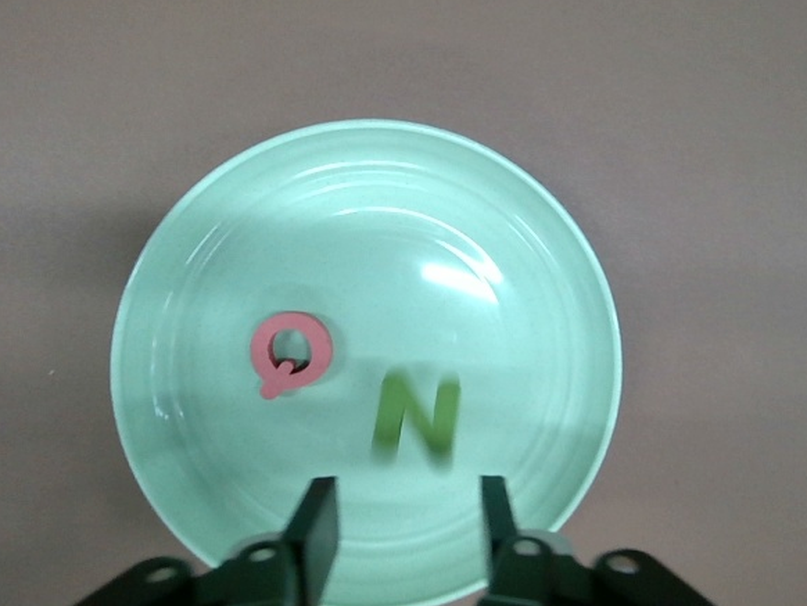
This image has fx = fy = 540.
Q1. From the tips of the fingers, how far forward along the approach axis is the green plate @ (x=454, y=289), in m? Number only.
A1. 0.067

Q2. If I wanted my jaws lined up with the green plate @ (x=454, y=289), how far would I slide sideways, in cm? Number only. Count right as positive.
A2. 1.6

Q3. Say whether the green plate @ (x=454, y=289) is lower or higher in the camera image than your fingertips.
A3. higher

